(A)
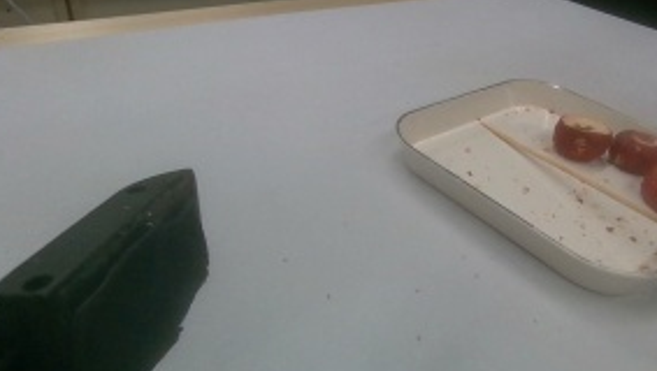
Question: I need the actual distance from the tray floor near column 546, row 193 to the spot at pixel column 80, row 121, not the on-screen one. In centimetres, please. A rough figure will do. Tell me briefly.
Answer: Around 25 cm.

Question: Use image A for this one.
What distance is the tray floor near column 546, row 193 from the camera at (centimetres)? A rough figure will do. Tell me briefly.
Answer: Maybe 25 cm.

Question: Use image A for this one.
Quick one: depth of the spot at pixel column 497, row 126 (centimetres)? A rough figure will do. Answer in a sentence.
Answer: It's roughly 30 cm from the lens.

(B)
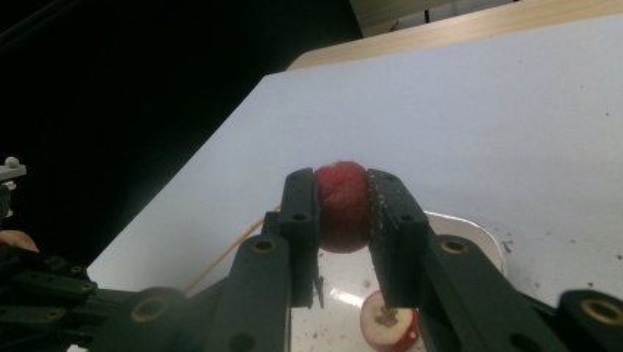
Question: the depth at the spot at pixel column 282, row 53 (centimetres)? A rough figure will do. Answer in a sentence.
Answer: The depth is 117 cm.

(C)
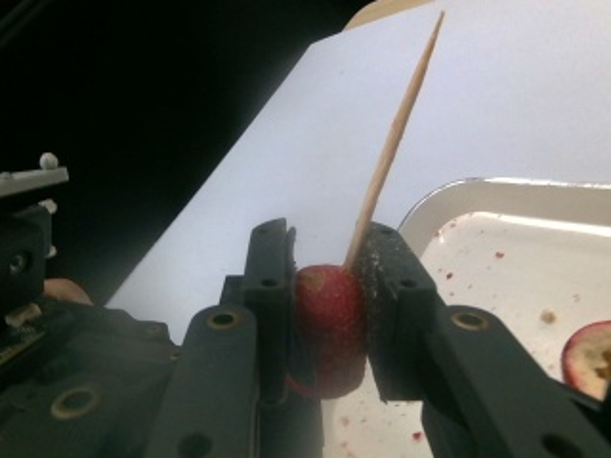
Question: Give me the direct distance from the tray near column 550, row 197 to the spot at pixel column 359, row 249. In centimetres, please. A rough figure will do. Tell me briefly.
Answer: About 12 cm.

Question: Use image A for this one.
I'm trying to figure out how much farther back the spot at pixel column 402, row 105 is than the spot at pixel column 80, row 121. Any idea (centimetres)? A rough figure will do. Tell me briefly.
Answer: Close to 5 cm.

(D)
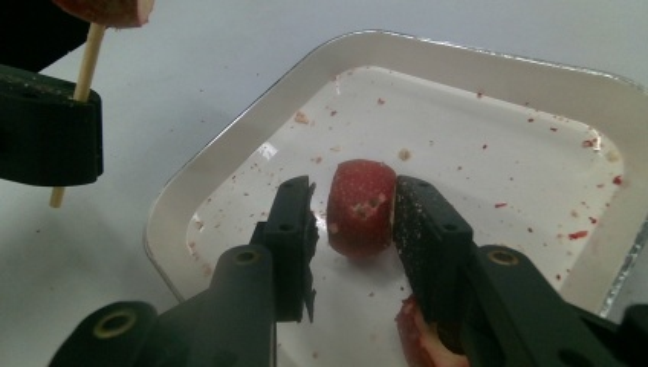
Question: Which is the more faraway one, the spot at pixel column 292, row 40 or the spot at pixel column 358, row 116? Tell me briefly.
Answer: Looks like the spot at pixel column 292, row 40.

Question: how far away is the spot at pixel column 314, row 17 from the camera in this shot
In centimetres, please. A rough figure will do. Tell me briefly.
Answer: About 24 cm.

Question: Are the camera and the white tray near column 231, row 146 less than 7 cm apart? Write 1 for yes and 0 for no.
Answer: 0

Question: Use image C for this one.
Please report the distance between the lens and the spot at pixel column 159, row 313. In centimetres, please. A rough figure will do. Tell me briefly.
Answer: Roughly 36 cm.

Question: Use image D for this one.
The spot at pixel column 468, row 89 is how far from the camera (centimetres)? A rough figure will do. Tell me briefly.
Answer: 15 cm, roughly.

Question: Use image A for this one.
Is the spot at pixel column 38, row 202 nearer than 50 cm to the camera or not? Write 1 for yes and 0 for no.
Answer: 1

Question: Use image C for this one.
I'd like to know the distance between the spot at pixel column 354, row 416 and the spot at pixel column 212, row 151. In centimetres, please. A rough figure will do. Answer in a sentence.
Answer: That's roughly 95 cm.

